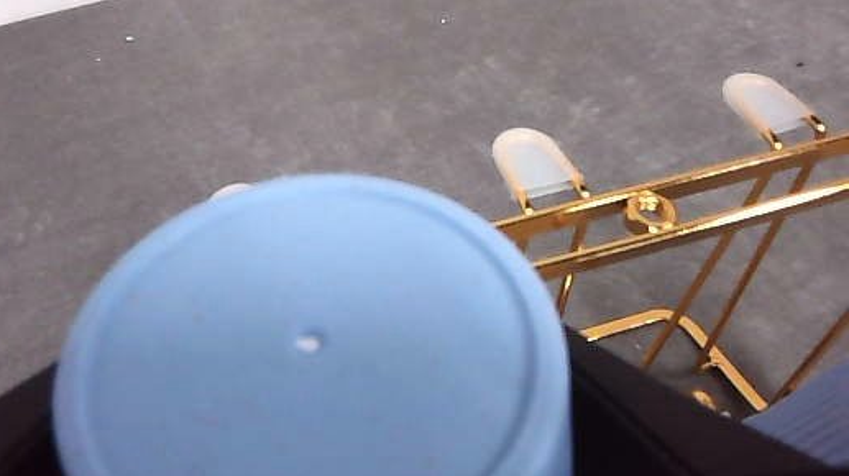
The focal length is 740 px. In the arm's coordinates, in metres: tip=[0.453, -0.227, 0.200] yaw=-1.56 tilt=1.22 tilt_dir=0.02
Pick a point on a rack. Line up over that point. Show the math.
Rack: pixel (651, 217)
Going straight down, the gripper lands: below the picture
Gap right in the picture ~ 0.070 m
Gap up in the picture ~ 0.038 m
Picture right, in the arm's axes = (cos(yaw), sin(yaw)) = (cos(-1.56), sin(-1.56)) = (0.011, -1.000)
Picture up, in the arm's axes = (-sin(yaw), cos(yaw)) = (1.000, 0.011)
Move = gap right * picture right + gap up * picture up = 0.070 * (0.011, -1.000) + 0.038 * (1.000, 0.011) = (0.039, -0.070) m
Goal = tip + move = (0.453, -0.227) + (0.039, -0.070) = (0.492, -0.297) m
Length of the move = sqrt(0.039**2 + (-0.070)**2) = 0.080 m
Already lined up (within 0.02 m)? 0.080 >= 0.02, so no
